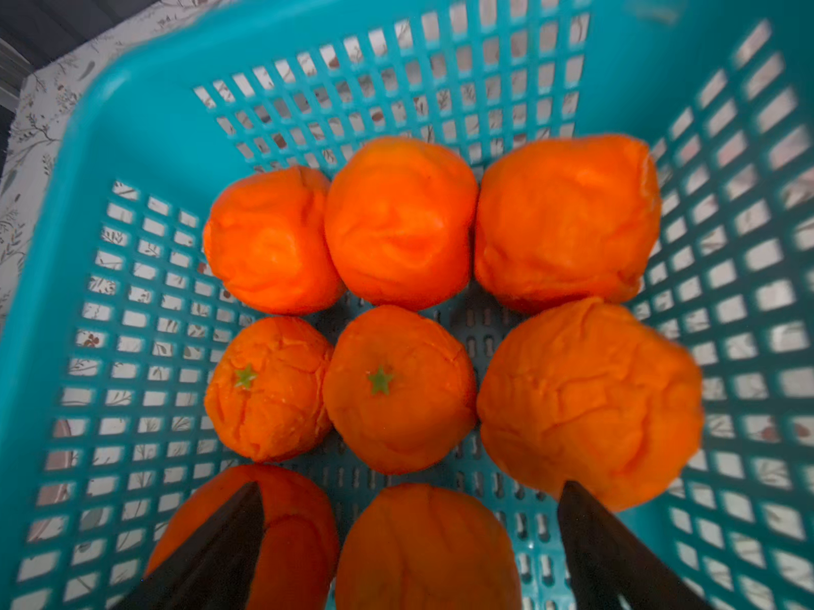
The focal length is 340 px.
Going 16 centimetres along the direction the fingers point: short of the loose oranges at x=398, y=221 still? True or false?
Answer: false
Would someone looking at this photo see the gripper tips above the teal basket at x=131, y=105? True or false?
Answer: false
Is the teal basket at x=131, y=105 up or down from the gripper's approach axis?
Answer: up
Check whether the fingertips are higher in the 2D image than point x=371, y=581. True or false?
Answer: true
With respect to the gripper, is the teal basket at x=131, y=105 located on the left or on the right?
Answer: left
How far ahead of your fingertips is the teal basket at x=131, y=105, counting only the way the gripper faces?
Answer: approximately 9.9 centimetres
